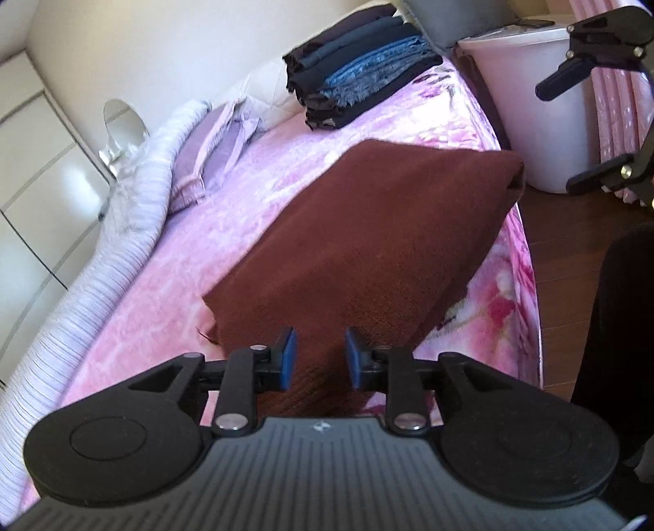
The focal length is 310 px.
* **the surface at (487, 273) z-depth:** 16.6 centimeters
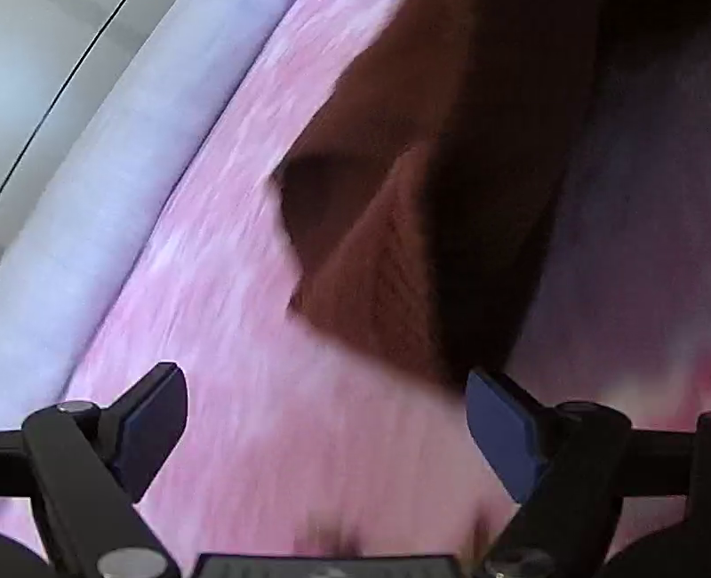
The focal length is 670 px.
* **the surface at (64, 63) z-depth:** 183.4 centimeters
